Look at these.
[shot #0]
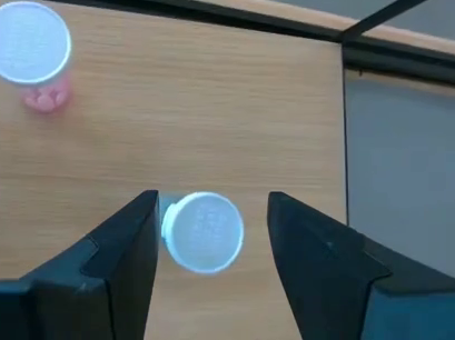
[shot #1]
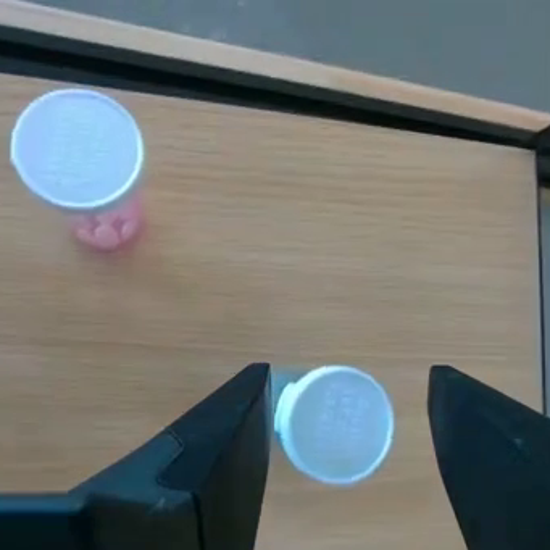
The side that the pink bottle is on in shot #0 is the left.
